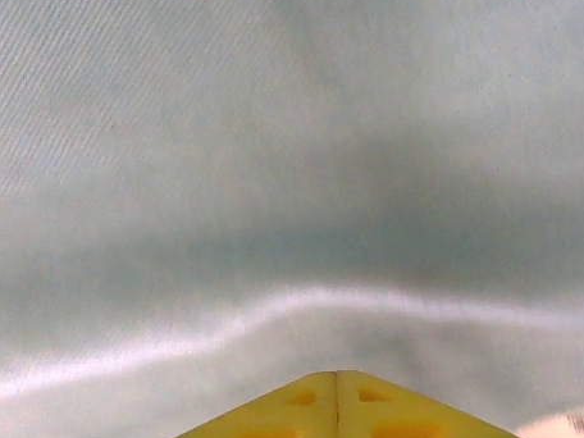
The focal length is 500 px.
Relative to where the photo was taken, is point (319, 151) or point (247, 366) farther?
point (247, 366)

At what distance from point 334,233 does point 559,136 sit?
0.056 m

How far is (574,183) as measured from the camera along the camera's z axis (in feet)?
0.358

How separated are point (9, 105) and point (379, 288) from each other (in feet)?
0.333

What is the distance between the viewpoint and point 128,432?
155 millimetres

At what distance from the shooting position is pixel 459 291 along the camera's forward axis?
123 mm

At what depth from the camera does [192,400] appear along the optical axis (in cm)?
14.7

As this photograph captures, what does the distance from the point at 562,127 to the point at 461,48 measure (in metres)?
0.029

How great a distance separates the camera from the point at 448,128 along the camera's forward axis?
0.360 feet

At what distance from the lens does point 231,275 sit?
5.17 inches

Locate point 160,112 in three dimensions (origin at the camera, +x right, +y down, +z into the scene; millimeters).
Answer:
(-31, -25, 120)

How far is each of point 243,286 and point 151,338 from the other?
0.106 feet

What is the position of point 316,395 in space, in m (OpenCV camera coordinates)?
(0.004, 0.028, 0.081)

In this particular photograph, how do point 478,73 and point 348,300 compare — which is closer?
point 478,73

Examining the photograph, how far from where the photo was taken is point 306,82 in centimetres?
11.2

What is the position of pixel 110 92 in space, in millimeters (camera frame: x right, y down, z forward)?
(-43, -30, 120)

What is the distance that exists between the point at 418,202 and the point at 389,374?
0.049 m

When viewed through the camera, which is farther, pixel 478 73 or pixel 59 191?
pixel 59 191

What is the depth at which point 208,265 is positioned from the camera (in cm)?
13.1

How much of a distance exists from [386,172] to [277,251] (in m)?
0.034

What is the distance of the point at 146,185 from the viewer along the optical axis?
127mm
